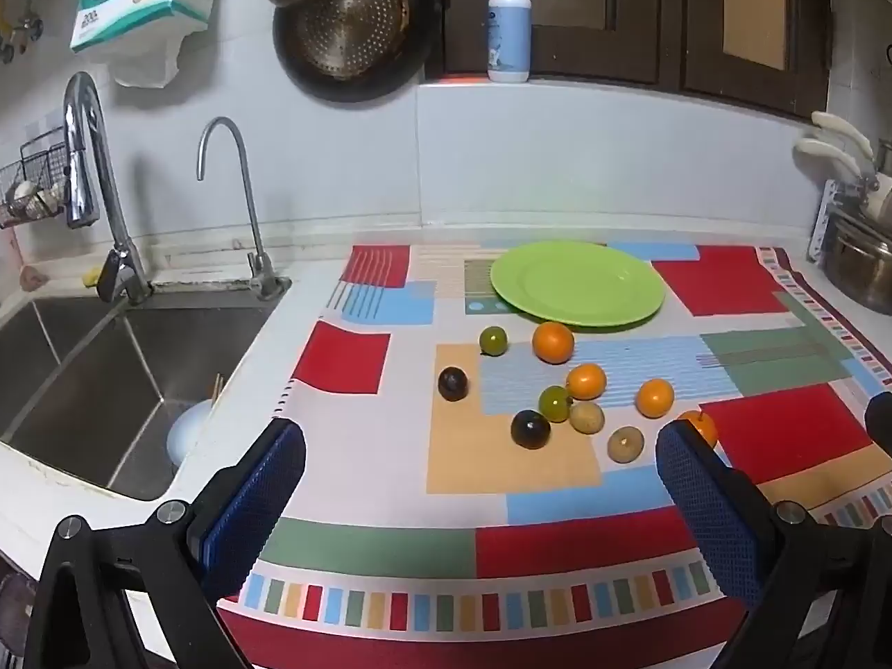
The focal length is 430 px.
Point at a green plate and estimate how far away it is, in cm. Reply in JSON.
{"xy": [572, 282], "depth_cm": 53.1}
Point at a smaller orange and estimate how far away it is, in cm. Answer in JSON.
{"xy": [583, 379], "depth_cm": 34.5}
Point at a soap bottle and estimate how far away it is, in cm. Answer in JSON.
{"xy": [510, 10], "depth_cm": 46.0}
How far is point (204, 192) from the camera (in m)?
0.56
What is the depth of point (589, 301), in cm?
49.0
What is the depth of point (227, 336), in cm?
54.1
